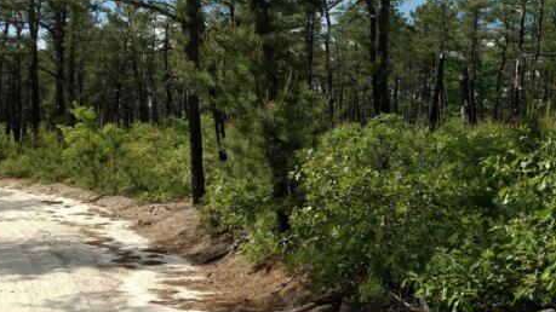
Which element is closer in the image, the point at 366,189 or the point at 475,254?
the point at 475,254

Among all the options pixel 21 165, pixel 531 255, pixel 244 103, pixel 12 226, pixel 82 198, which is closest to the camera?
pixel 531 255

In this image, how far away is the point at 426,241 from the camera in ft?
19.9

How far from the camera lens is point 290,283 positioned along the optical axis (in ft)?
27.9

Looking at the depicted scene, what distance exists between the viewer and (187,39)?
47.8 feet

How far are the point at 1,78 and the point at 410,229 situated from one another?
58.6m

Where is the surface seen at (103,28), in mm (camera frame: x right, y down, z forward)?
(-11745, -8848, 48576)

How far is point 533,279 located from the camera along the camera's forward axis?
176 inches

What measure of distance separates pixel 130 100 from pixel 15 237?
5329 centimetres

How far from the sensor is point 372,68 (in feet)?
40.2

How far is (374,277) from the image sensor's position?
6.47 metres

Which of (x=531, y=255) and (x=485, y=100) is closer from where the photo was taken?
(x=531, y=255)

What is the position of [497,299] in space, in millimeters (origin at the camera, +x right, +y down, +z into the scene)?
(1668, 1098, 4889)

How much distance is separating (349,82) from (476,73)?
9379mm

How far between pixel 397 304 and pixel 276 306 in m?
1.94

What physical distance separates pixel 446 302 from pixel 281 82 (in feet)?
17.6

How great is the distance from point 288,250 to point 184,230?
4600 mm

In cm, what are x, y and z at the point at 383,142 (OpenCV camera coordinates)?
(123, -16, 763)

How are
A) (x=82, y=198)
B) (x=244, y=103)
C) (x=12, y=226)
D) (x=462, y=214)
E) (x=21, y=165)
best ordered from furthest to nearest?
(x=21, y=165) → (x=82, y=198) → (x=12, y=226) → (x=244, y=103) → (x=462, y=214)

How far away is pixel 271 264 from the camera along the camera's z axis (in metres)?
9.40

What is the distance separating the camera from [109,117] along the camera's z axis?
2911 inches

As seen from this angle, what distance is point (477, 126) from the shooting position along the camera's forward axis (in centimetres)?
1007

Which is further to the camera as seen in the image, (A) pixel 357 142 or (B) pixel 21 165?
(B) pixel 21 165
